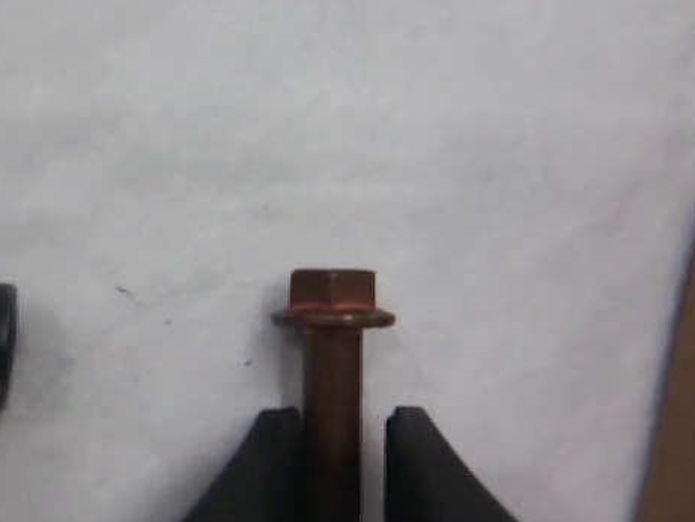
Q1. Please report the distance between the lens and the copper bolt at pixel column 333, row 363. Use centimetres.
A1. 11.5 centimetres

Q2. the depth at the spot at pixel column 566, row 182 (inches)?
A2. 5.8 inches

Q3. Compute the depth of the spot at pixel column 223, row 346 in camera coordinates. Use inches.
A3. 4.8 inches

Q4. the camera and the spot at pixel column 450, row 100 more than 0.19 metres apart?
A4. no

